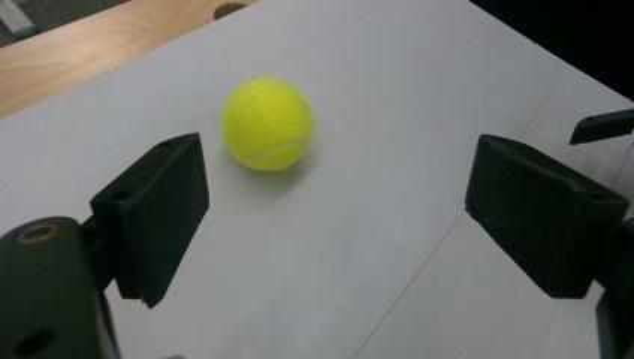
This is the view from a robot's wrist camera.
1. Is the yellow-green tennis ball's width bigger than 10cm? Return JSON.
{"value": false}
